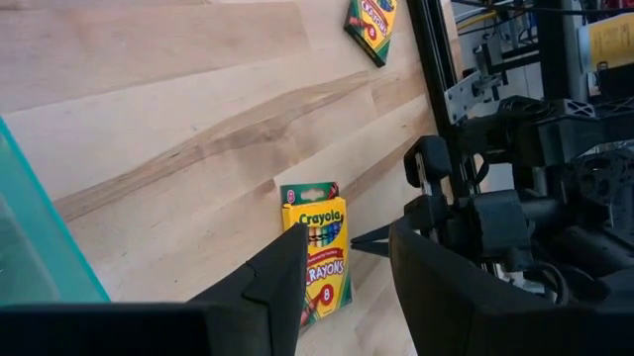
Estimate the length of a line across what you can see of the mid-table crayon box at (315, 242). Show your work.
Physical size ≈ 11.4 cm
Edge pixels: (311, 183), (322, 317)
Size in the image = √((322 - 311)² + (317 - 183)²) = 134 px
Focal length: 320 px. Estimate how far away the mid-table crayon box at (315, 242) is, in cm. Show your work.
Depth = focal length × physical size / size in the image = 320 × 11.4 / 134 = 27.2 cm
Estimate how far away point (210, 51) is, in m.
0.220
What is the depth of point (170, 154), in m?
0.197
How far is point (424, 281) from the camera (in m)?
0.078
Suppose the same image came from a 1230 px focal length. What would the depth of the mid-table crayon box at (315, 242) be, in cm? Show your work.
Depth = focal length × physical size / size in the image = 1230 × 11.4 / 134 = 104.6 cm
